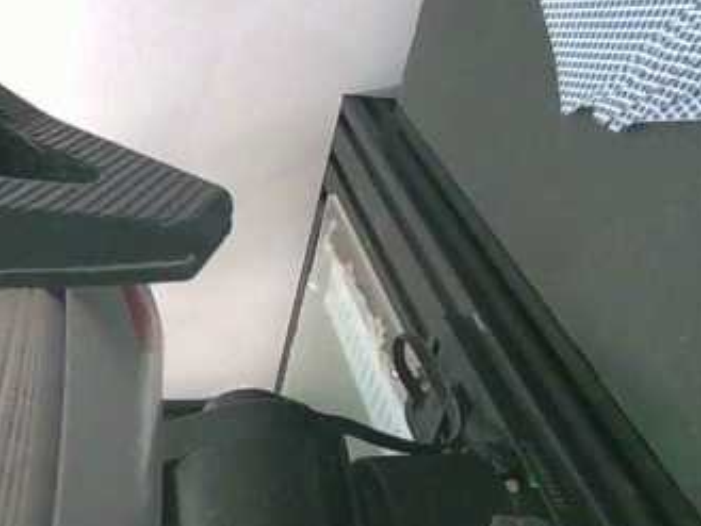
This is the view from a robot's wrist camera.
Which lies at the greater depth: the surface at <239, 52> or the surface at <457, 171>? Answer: the surface at <239, 52>
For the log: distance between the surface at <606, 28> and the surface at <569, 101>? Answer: 1.2 in
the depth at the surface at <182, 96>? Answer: 21.0 in
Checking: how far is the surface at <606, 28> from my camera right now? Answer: 12.1 in
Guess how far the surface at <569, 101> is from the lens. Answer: 12.9 in
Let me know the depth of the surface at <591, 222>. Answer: 12.5 in
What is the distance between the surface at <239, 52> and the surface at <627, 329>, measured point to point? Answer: 12.7 in
